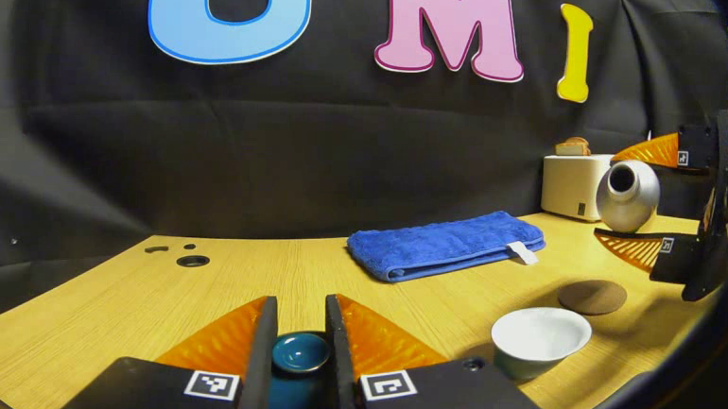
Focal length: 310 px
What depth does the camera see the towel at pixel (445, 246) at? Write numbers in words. Forty-seven centimetres
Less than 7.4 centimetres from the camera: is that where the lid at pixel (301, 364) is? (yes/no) No
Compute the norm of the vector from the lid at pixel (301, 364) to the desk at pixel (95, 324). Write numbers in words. Twenty-five centimetres
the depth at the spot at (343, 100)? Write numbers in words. Forty-eight centimetres
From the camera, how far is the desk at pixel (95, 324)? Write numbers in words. Nineteen centimetres
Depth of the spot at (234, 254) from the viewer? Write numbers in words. Forty-six centimetres
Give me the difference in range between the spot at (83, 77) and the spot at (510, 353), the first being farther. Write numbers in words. Fifteen centimetres
